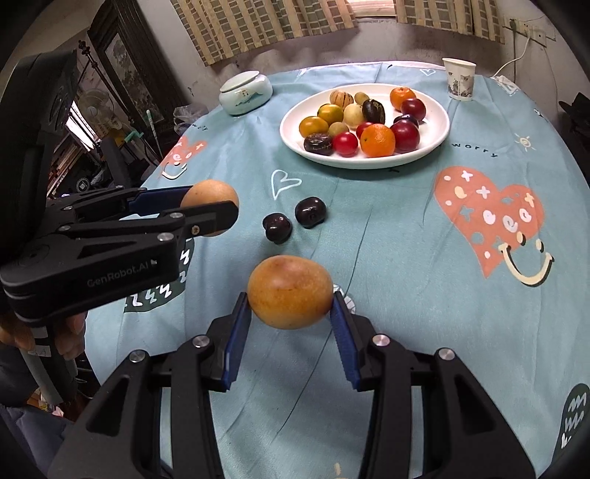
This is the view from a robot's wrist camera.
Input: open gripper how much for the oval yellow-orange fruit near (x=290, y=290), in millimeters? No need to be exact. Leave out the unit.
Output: 42
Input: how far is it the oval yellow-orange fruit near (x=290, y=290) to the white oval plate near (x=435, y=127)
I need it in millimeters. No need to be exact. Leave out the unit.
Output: 307
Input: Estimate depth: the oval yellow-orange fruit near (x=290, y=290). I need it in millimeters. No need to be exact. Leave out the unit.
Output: 99
